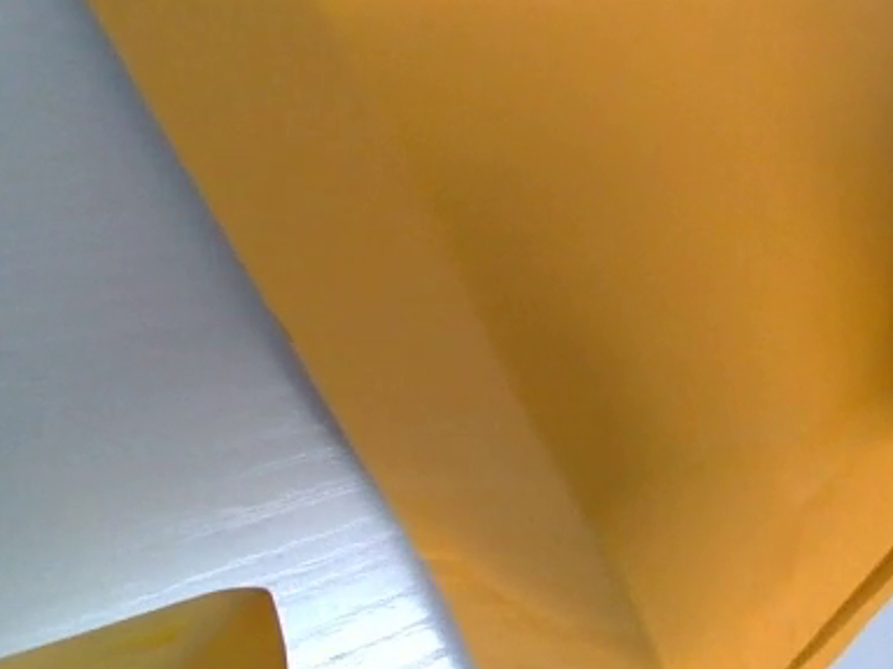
Q1. Distance and direction, both horizontal and vertical, from the gripper's aim to the box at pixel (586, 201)?
A1. Just 0.2 cm to the left and 3.4 cm up.

Q2. How far forward along the approach axis does the box sit relative to the gripper's fingertips?
A2. 3.3 cm along the approach axis.

